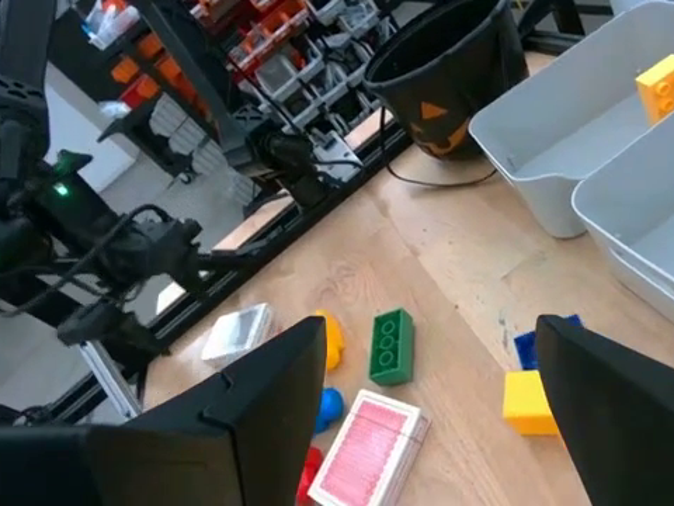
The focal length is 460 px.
What lateral offset do the fingertips have to make up to be aligned with the yellow block at column 528, row 416?
About 7.7 cm right, I think.
Would the jaws have to travel up or down in the wrist-cam image to be aimed directly at the white bin at column 556, row 127?
Shift up.
The white bin at column 556, row 127 sits on which side of the fingers, left or right?
That's right.
Check the wrist cam and decide if the hand goes up or down to aim at the yellow block at column 528, row 416.
Down, in its own frame.
How much more forward travel do the fingers need to be level with the white bin at column 556, row 127?
The white bin at column 556, row 127: 37.5 cm.
How much more must the gripper move forward for its fingers to be level with the yellow block at column 528, row 416?
It's 13.1 cm.
